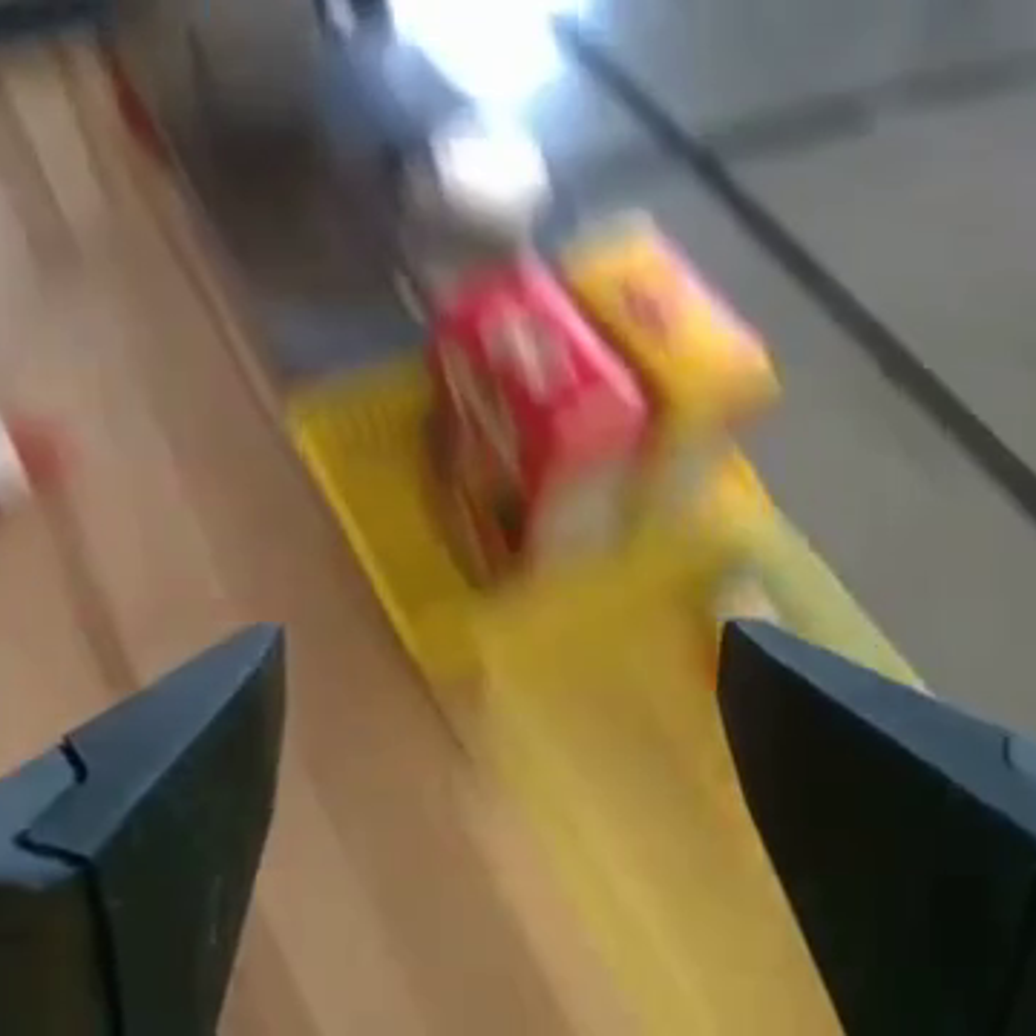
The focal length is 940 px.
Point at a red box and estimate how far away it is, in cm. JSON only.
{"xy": [539, 401], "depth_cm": 28.0}
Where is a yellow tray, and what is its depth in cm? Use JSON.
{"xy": [565, 660], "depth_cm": 36.1}
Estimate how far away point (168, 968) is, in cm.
7.0
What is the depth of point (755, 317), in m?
1.740
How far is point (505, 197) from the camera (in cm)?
36.1
